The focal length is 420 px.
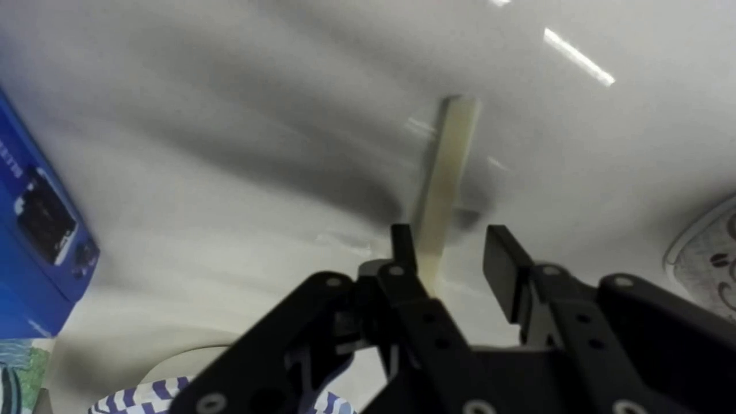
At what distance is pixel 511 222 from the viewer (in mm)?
180

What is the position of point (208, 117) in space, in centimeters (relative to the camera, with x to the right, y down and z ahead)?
(-5.1, -2.9, 13.3)

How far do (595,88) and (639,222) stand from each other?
0.268 feet

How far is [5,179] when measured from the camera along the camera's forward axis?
0.121 metres

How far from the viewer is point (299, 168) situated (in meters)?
0.151

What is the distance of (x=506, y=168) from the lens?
0.157m

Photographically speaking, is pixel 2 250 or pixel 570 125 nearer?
pixel 2 250

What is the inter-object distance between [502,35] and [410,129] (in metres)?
0.039

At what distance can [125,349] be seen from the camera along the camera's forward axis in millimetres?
242

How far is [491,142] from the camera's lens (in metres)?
0.148

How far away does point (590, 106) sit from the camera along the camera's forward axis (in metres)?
0.139

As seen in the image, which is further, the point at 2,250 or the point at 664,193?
the point at 664,193

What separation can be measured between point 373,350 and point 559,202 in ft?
0.487

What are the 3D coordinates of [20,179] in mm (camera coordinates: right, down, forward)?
(-105, -9, 127)

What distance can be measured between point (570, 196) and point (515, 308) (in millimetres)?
60

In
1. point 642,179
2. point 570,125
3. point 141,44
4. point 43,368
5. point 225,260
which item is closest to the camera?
point 141,44

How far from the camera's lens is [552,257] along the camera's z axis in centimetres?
20.0

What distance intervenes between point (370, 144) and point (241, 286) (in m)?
0.104

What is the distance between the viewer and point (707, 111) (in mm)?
144

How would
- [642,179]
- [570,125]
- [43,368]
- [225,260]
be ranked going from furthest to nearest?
[43,368] > [225,260] > [642,179] > [570,125]

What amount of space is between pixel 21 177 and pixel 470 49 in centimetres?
13.9

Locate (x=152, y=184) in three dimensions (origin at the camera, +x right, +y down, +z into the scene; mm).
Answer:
(-79, -9, 152)

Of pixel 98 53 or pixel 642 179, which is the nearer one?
pixel 98 53
